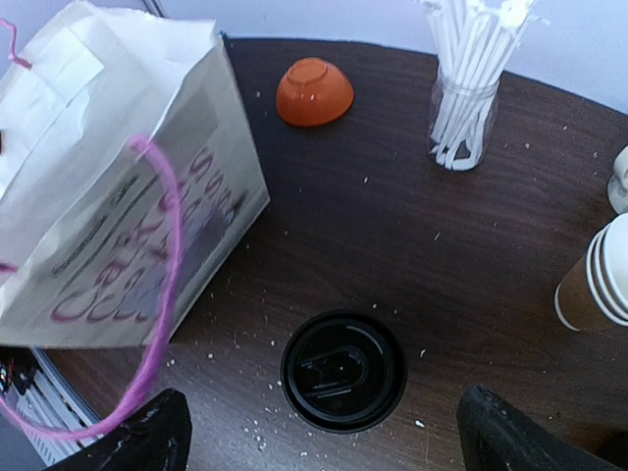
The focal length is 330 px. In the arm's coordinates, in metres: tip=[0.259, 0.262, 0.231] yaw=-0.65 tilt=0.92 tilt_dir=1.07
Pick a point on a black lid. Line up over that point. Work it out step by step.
Black lid: pixel (343, 363)
Where the gripper would land: (358, 403)
Offset right in the image ≈ -0.009 m
Offset up in the image ≈ 0.027 m
Image right, in the arm's axes = (cos(yaw), sin(yaw)) = (cos(-0.65), sin(-0.65)) = (0.796, -0.605)
Image up, in the arm's axes = (-sin(yaw), cos(yaw)) = (0.605, 0.796)
Move = offset right × image right + offset up × image up = -0.009 × (0.796, -0.605) + 0.027 × (0.605, 0.796) = (0.009, 0.027) m
Goal = tip + move = (0.259, 0.262) + (0.009, 0.027) = (0.268, 0.289) m
Distance to move = √(0.009² + 0.027²) = 0.028 m
Lined up before moving (within 0.02 m)? 0.028 ≥ 0.02, so no
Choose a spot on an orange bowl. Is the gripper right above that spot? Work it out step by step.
Orange bowl: pixel (315, 93)
Where the gripper would land: (358, 403)
Offset right in the image ≈ -0.038 m
Offset up in the image ≈ 0.369 m
Image right, in the arm's axes = (cos(yaw), sin(yaw)) = (cos(-0.65), sin(-0.65)) = (0.796, -0.605)
Image up, in the arm's axes = (-sin(yaw), cos(yaw)) = (0.605, 0.796)
Move = offset right × image right + offset up × image up = -0.038 × (0.796, -0.605) + 0.369 × (0.605, 0.796) = (0.193, 0.317) m
Goal = tip + move = (0.259, 0.262) + (0.193, 0.317) = (0.452, 0.579) m
Distance to move = √(0.193² + 0.317²) = 0.371 m
Lined up (within 0.02 m)? 0.371 ≥ 0.02, so no
